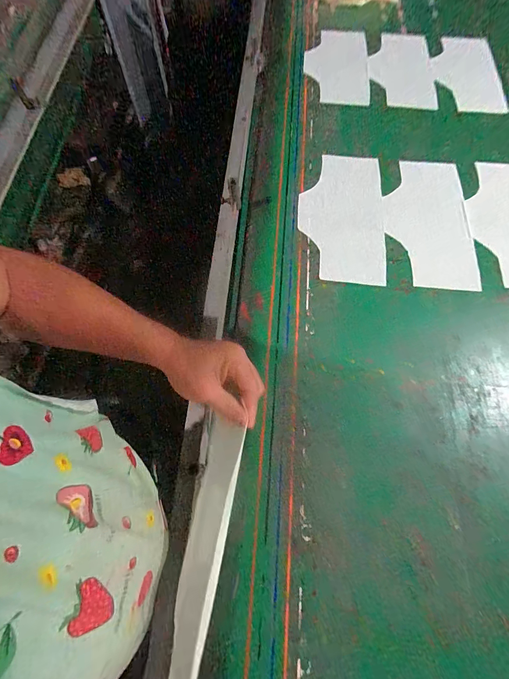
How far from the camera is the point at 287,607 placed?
414mm

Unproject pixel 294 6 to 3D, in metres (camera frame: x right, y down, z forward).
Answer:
(0.127, -1.064, 1.044)

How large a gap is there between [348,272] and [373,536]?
429mm

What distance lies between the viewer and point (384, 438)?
0.493 meters

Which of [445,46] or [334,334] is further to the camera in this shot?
[445,46]

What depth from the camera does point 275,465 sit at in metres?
0.477

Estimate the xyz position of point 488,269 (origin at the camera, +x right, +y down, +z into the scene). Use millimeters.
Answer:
(446, -133, 621)

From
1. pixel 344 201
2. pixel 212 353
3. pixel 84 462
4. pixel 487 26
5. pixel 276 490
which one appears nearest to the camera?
pixel 84 462

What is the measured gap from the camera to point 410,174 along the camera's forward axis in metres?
0.723

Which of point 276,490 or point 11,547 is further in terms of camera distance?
point 276,490

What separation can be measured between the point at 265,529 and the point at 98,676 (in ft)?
0.738

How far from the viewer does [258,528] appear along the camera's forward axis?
44.7cm

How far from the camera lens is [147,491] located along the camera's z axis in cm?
39.1

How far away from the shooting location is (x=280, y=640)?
40.1 centimetres

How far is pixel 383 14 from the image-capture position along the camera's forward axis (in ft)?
3.356

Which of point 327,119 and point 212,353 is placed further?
point 327,119

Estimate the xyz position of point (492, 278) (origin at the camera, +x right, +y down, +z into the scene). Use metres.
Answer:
(0.447, -0.114, 0.613)

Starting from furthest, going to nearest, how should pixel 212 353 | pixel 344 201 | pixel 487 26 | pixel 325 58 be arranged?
pixel 487 26 > pixel 325 58 > pixel 344 201 > pixel 212 353

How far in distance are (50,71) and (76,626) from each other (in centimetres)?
118.6

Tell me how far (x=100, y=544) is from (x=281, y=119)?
919 millimetres

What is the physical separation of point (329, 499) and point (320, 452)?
0.065 metres

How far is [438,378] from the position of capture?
20.76 inches

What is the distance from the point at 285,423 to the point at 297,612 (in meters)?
0.234
